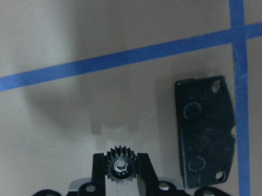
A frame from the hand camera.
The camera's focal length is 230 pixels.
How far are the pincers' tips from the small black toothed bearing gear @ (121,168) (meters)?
0.007 m

